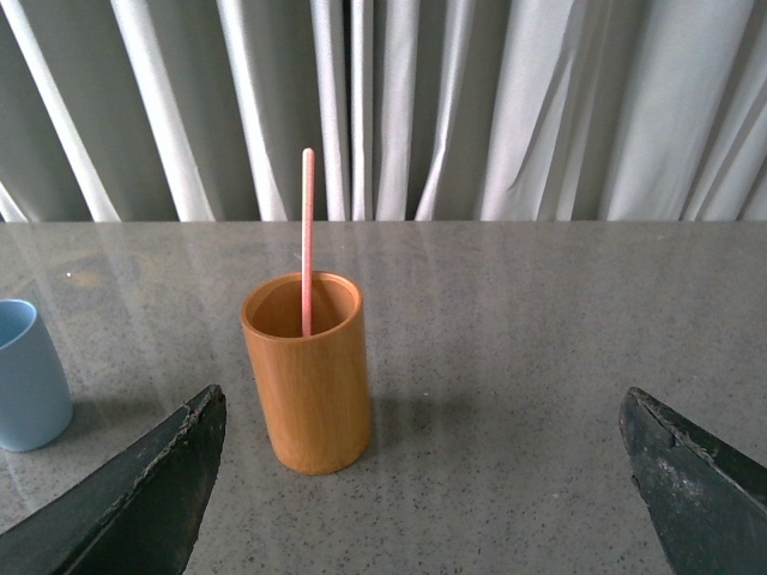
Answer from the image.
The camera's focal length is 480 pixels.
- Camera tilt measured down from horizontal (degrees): 33
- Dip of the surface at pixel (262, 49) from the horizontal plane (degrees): 90
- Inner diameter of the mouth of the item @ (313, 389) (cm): 7.7
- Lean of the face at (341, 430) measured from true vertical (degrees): 0
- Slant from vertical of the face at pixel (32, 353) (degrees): 8
